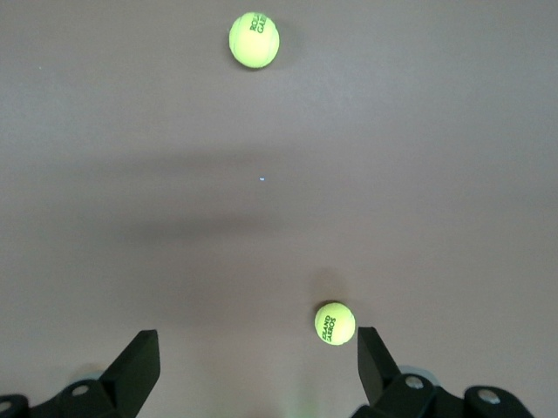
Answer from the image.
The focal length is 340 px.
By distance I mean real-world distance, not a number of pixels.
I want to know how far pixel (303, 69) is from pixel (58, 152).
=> It comes to 40.2 cm.
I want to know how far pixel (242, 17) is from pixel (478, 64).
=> It comes to 35.4 cm.
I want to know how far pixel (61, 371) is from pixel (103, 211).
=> It comes to 33.8 cm.
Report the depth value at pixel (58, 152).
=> Roughly 52.5 cm from the viewpoint.
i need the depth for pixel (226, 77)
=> It's roughly 50.0 cm from the lens.
